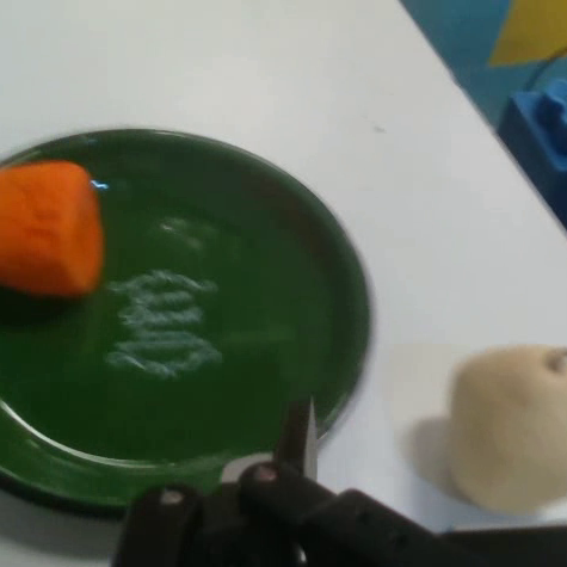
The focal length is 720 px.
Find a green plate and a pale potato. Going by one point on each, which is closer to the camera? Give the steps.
Green plate: at (253, 394), depth ~ 36.1 cm
Pale potato: at (528, 427), depth ~ 30.3 cm
Comparison: 30.3 < 36.1
Closer: pale potato
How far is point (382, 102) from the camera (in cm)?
53.1
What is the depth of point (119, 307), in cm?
37.6
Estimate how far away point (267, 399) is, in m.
0.360
